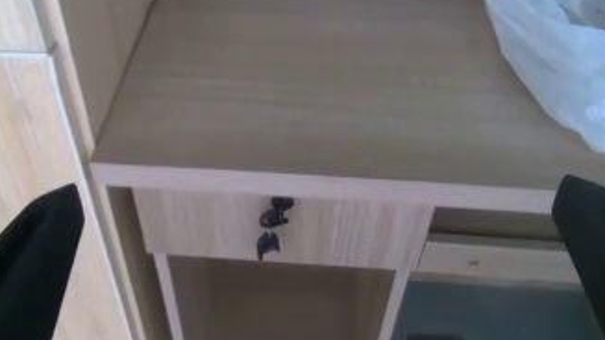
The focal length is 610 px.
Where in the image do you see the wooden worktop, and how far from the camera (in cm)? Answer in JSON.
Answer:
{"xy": [313, 69], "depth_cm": 62.0}

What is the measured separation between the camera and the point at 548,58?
570mm

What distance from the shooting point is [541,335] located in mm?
1119

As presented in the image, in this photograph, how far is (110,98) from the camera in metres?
0.56

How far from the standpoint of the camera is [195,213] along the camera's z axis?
558 mm

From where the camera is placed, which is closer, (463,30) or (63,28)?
(63,28)

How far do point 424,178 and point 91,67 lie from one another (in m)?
0.29

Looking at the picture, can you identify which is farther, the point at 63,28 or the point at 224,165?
the point at 224,165

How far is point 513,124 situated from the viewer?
1.898 ft

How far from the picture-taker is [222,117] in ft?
1.84

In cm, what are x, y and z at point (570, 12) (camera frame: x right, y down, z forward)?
(29.6, -17.3, 71.6)

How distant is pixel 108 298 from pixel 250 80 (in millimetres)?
278

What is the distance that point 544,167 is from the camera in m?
0.54

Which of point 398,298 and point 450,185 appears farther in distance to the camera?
point 398,298

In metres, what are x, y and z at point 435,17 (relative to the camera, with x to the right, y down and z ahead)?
(0.146, -0.166, 0.701)

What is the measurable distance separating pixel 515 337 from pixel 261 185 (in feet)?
2.58

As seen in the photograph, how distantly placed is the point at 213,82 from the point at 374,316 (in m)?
0.37

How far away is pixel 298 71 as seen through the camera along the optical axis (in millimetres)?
617

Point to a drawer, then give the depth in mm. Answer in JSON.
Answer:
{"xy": [221, 230], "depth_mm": 573}
